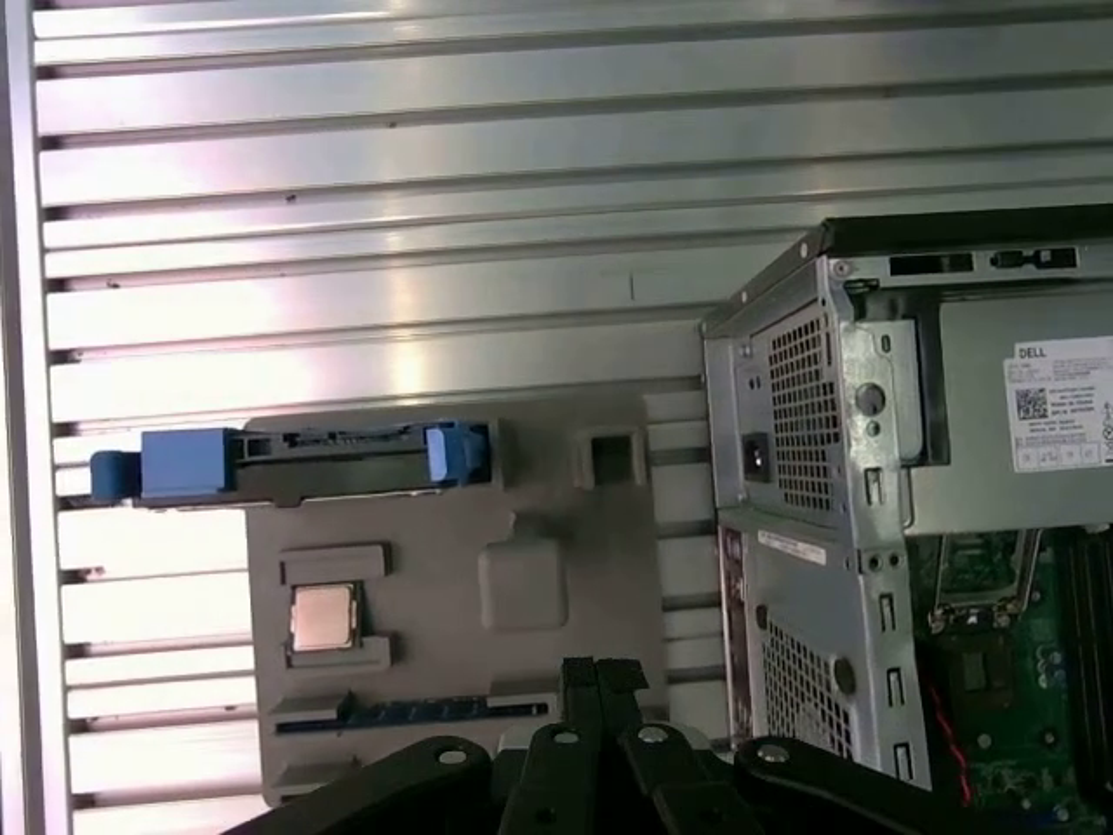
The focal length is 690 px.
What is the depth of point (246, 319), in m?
0.38
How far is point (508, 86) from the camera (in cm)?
38.6
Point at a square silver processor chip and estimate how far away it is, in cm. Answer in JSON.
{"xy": [322, 613], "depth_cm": 35.6}
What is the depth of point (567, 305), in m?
0.38
